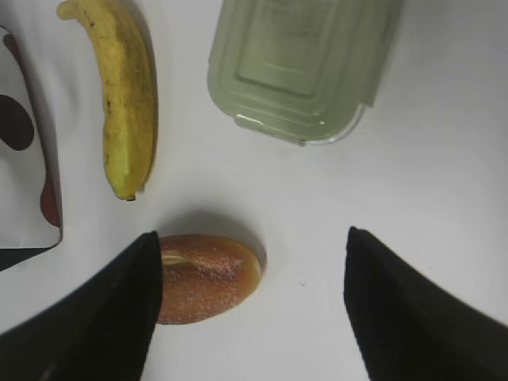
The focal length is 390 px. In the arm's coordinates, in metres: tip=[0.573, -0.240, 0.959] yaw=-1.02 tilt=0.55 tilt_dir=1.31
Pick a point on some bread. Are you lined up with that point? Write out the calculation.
Bread: pixel (210, 271)
Where the gripper would land: (341, 201)
Gap right in the picture: about -0.083 m
Gap up in the picture: about -0.048 m
Picture right, in the arm's axes = (cos(yaw), sin(yaw)) = (cos(-1.02), sin(-1.02)) = (0.523, -0.852)
Picture up, in the arm's axes = (-sin(yaw), cos(yaw)) = (0.852, 0.523)
Move = gap right * picture right + gap up * picture up = -0.083 * (0.523, -0.852) + (-0.048) * (0.852, 0.523) = (-0.084, 0.046) m
Target = tip + move = (0.573, -0.240) + (-0.084, 0.046) = (0.489, -0.194) m
Distance to move = sqrt((-0.084)^2 + 0.046^2) = 0.096 m
Lined up (within 0.02 m)? 0.096 >= 0.02, so no
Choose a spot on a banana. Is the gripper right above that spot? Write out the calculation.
Banana: pixel (122, 51)
Where the gripper would land: (341, 201)
Gap right in the picture: about -0.166 m
Gap up in the picture: about 0.117 m
Picture right, in the arm's axes = (cos(yaw), sin(yaw)) = (cos(-1.02), sin(-1.02)) = (0.523, -0.852)
Picture up, in the arm's axes = (-sin(yaw), cos(yaw)) = (0.852, 0.523)
Move = gap right * picture right + gap up * picture up = -0.166 * (0.523, -0.852) + 0.117 * (0.852, 0.523) = (0.013, 0.203) m
Target = tip + move = (0.573, -0.240) + (0.013, 0.203) = (0.586, -0.037) m
Distance to move = sqrt(0.013^2 + 0.203^2) = 0.203 m
Lined up (within 0.02 m)? 0.203 >= 0.02, so no
